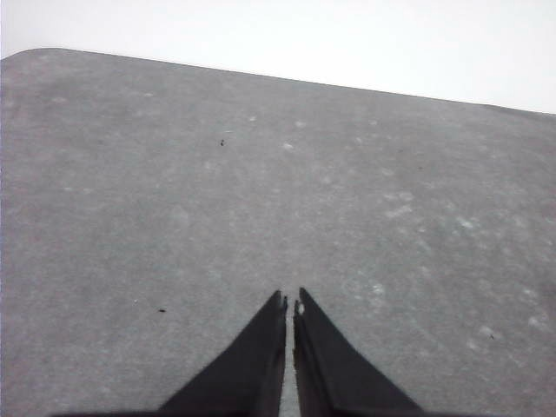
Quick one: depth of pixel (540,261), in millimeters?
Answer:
350 millimeters
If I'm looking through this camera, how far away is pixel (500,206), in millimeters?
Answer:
423 millimeters
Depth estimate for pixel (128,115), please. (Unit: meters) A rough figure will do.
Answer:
0.48 meters
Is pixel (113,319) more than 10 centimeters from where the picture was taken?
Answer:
yes
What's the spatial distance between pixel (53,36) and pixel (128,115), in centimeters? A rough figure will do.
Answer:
30 centimeters
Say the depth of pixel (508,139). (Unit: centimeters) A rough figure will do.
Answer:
60 centimeters
